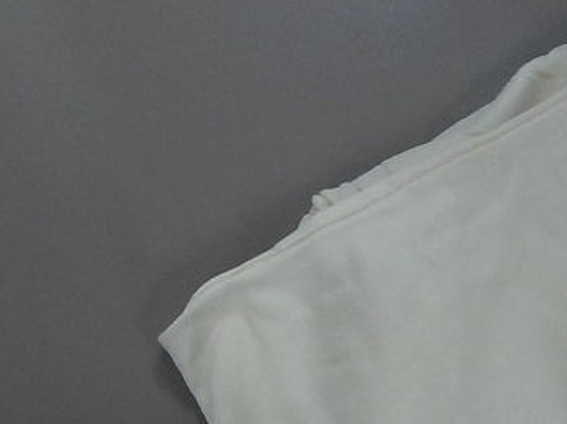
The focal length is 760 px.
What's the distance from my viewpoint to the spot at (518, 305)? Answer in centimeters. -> 24.2 cm
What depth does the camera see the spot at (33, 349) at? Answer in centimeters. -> 24.2 cm
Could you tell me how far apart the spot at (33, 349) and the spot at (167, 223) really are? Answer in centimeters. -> 5.7 cm
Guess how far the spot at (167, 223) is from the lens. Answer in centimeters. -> 25.3 cm
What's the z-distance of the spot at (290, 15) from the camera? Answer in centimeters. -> 27.5 cm
